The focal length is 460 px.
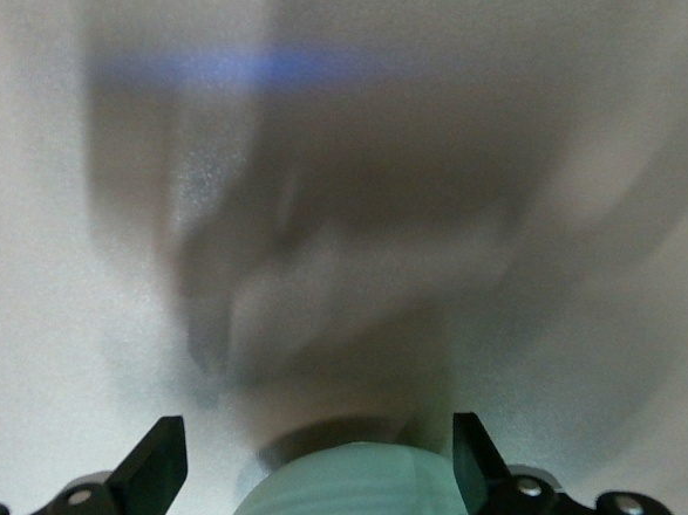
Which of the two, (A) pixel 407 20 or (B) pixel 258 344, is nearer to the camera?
(A) pixel 407 20

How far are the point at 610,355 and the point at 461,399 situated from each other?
0.058m

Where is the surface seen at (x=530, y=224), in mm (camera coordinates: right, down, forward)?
(53, -10, 128)

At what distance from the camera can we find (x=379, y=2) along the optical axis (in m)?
0.092

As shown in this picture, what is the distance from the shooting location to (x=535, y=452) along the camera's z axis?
0.683 feet

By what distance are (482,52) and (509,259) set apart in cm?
6.2

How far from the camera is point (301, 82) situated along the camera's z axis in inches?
3.98

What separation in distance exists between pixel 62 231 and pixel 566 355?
170mm

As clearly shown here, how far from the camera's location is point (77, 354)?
156 millimetres

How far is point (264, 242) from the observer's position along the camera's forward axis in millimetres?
129

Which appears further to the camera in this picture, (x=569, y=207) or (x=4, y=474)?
(x=4, y=474)

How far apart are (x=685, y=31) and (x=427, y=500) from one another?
0.150m

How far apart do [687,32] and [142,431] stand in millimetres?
219

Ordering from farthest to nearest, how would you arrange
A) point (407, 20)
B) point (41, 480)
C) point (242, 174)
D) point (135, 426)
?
point (41, 480), point (135, 426), point (242, 174), point (407, 20)

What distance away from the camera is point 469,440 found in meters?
0.128

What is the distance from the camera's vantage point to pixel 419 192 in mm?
120

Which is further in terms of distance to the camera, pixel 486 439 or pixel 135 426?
pixel 135 426

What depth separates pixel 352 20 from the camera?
93mm

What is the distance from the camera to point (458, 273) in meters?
0.139

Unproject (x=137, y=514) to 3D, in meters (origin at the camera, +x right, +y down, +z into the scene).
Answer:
(-0.053, 0.066, 0.116)

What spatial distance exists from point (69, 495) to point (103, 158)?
79mm

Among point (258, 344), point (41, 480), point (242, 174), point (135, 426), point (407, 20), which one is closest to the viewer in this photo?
point (407, 20)

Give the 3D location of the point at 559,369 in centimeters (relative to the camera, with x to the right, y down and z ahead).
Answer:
(8.2, 4.3, 17.1)
